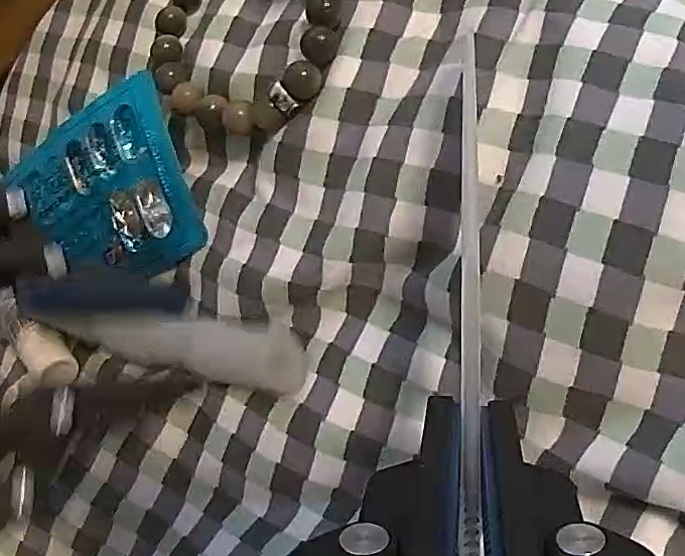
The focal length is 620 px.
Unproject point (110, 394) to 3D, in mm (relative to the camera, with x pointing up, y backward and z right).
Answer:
(-38, -190, -77)

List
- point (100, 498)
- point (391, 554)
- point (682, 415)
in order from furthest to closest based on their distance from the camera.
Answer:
point (100, 498)
point (682, 415)
point (391, 554)

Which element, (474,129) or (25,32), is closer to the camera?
(474,129)

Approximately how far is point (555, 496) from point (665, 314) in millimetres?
64

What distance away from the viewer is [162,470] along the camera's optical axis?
0.20 metres

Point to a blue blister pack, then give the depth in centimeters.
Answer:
(115, 183), 18.9 centimeters

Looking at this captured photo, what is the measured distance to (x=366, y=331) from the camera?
16.5cm

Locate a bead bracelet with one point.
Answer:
(257, 33)

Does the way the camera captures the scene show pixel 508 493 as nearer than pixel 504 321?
Yes

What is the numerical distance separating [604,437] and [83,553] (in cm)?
17.8

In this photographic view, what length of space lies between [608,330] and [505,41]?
8.6cm

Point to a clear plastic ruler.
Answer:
(467, 225)

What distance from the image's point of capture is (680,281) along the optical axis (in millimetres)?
127

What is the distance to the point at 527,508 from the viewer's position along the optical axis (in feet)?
0.28

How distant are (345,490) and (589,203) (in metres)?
0.10

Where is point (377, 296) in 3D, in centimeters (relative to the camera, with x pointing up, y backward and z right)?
(-0.5, -16.6, 0.9)

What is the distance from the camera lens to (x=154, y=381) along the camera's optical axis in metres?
0.19

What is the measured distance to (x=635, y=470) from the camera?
5.03 inches

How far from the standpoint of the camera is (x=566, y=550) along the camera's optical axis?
0.07m

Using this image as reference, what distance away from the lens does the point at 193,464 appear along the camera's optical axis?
191 mm
